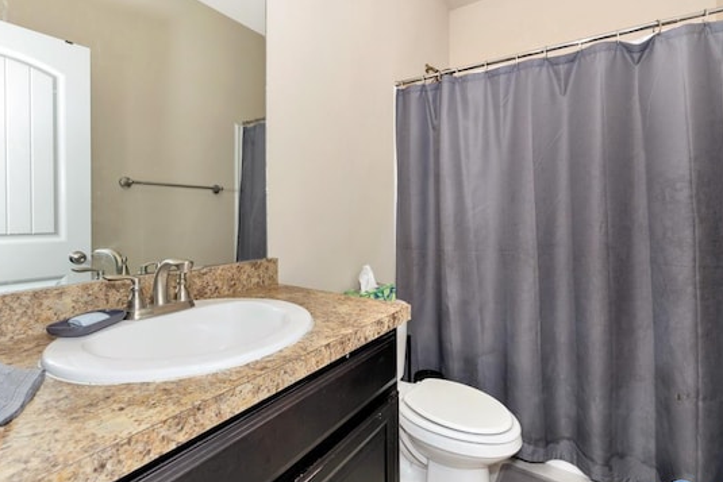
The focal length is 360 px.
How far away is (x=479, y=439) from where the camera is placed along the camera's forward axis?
1158 millimetres

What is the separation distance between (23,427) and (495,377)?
1658 mm

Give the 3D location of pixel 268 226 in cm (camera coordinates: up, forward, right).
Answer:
(5, 127, -33)

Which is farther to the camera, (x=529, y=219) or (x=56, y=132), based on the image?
(x=529, y=219)

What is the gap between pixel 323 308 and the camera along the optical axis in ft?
3.10

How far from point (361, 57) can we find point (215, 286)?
1259mm

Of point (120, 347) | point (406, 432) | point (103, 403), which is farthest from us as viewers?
point (406, 432)

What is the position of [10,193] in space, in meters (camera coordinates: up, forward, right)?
(0.10, 0.77, -0.74)

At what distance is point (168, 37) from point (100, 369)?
917 mm

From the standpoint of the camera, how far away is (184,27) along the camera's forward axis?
1053 mm

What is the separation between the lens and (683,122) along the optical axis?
4.12 ft

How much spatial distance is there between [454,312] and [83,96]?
1576mm

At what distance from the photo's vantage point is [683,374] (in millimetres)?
1267

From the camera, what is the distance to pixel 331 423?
2.35ft

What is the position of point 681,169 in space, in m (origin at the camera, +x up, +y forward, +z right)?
(0.26, 1.26, 1.16)

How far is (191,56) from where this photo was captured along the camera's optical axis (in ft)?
3.52

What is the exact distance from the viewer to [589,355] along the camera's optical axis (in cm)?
142

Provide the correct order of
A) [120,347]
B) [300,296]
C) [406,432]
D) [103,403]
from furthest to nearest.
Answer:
[406,432] > [300,296] > [120,347] > [103,403]

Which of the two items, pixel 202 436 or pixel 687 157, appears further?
pixel 687 157

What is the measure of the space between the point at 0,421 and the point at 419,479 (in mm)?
1486

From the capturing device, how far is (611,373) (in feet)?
4.62

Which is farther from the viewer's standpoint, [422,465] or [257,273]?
[422,465]

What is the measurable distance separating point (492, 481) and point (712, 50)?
1.85m
